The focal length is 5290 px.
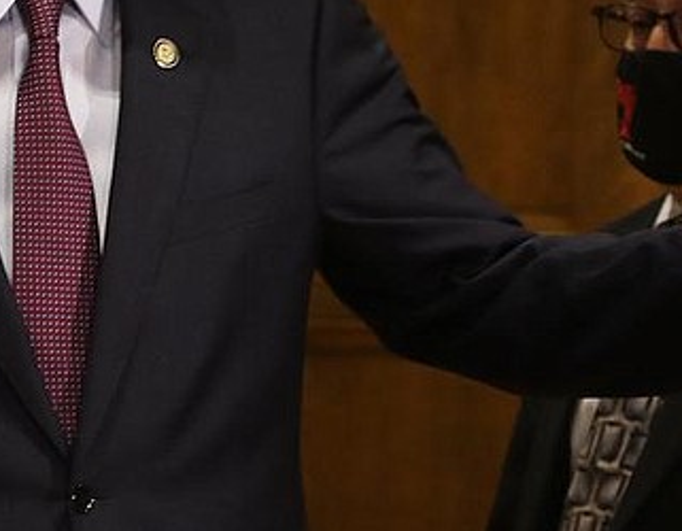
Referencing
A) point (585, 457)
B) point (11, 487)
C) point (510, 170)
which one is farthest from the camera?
point (510, 170)

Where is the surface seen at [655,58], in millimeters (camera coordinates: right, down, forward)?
(336, -221, 5647)

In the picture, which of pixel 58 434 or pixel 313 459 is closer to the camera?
pixel 58 434

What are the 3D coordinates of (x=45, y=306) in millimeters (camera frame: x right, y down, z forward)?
(-261, 37, 4675)

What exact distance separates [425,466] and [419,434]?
0.05 meters

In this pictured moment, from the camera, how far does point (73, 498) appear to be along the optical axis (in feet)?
15.1

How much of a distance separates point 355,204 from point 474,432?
8.56 feet

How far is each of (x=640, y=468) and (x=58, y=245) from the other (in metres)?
0.95

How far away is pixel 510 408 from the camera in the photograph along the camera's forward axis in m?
7.51

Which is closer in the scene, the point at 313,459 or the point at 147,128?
the point at 147,128

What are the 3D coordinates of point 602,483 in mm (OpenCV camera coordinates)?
(276, 230, 5577)

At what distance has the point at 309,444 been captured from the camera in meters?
7.58

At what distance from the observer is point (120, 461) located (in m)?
4.62

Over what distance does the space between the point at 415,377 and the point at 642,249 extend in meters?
2.82

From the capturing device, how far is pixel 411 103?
5.15 metres

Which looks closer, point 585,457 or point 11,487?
point 11,487

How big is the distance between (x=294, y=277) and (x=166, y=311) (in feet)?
0.74

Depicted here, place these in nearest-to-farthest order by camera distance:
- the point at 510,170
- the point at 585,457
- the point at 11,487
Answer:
1. the point at 11,487
2. the point at 585,457
3. the point at 510,170

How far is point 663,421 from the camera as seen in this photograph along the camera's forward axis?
17.9 feet

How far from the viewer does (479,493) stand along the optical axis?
24.7 feet

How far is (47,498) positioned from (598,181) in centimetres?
290

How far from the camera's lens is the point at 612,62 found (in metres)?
7.42

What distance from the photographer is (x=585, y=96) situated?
742 cm
